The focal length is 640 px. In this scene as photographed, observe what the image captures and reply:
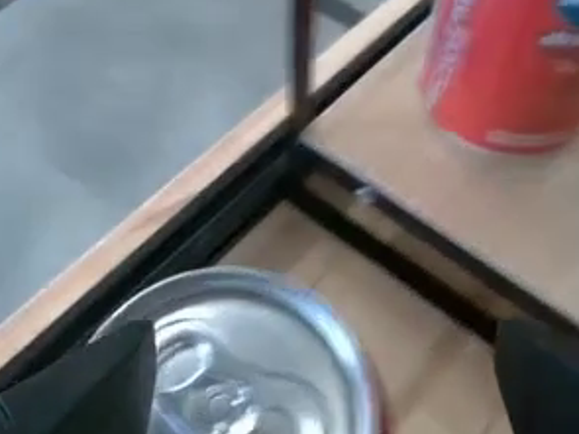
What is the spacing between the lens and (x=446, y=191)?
22.6 cm

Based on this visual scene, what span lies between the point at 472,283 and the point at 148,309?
6.62 inches

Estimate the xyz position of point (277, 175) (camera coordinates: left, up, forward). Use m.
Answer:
(0.005, 0.017, 0.262)

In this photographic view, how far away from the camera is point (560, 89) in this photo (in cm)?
20.5

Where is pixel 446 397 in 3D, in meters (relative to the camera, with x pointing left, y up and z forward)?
(-0.058, -0.066, 0.233)

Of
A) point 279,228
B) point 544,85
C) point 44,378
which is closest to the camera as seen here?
point 44,378

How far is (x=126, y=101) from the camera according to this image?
57.43 inches

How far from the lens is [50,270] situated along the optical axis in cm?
121.9

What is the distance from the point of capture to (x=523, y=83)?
203 millimetres

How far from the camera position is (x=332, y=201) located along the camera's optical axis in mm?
277

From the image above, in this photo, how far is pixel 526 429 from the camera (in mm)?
96

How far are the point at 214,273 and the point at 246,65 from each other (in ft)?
4.74

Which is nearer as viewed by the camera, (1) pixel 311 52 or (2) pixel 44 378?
(2) pixel 44 378

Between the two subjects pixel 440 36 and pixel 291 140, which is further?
pixel 291 140

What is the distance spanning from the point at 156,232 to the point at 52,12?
62.70 inches

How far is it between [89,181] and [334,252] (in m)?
1.16

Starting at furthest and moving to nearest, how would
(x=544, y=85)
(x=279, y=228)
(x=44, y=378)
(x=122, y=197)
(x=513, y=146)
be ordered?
(x=122, y=197) → (x=279, y=228) → (x=513, y=146) → (x=544, y=85) → (x=44, y=378)

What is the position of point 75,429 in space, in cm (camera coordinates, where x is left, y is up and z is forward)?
(2.5, -2.4, 7.2)

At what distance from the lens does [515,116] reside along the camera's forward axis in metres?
0.22

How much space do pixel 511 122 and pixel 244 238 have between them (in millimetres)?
113

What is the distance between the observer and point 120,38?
1.57 meters

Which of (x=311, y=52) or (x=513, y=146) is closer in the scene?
(x=311, y=52)

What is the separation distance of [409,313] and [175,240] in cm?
9.5
